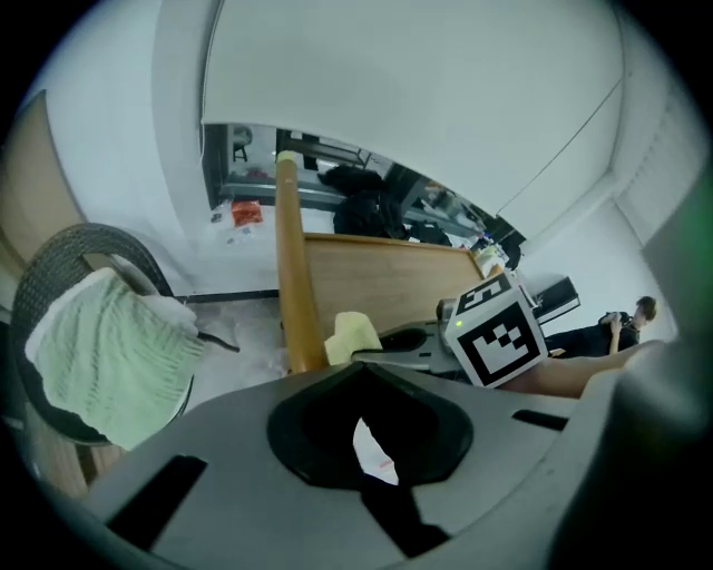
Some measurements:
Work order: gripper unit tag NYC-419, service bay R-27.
- I need to know: is the point at (468, 173) over 29 centimeters from the camera? (Y/N)
- Y
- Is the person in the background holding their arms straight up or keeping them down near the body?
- The person's arms are down near the body.
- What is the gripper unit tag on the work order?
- The gripper unit tag is NYC-419.
- Please identify which of the cloth @ (354, 333) and the spot @ (293, 267) is nearest the camera.
- The spot @ (293, 267) is nearer the lens.
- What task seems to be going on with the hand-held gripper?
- Someone seems to be using the gripper to handle a pale yellow cloth, perhaps to wipe the wooden furniture.
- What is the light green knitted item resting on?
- It is resting on a dark, round, woven-looking seat or basket.
